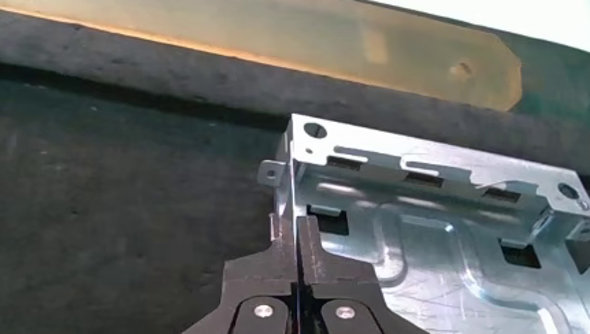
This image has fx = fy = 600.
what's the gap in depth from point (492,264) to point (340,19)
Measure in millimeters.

57

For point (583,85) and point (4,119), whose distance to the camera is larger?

point (583,85)

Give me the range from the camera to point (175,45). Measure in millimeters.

229

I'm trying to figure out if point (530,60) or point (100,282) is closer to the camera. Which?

point (100,282)

